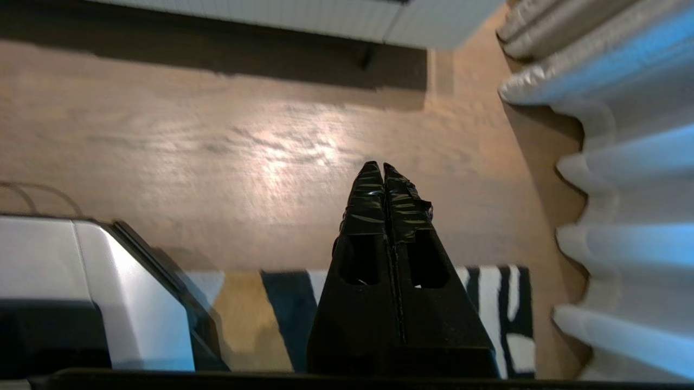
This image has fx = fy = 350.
depth of the spot at [402, 134]
Answer: 77.3 cm
Could you estimate how far the spot at [99, 172] is from the camera?
Answer: 64.2 cm
Find the distance between the spot at [263, 99] and the camera.
Answer: 71.2 cm
Judge whether the spot at [640, 202] lies more than 200 cm away from the camera. (Y/N)
Answer: N
Please report the distance between the lens and the spot at [629, 238].
Answer: 67.1 cm
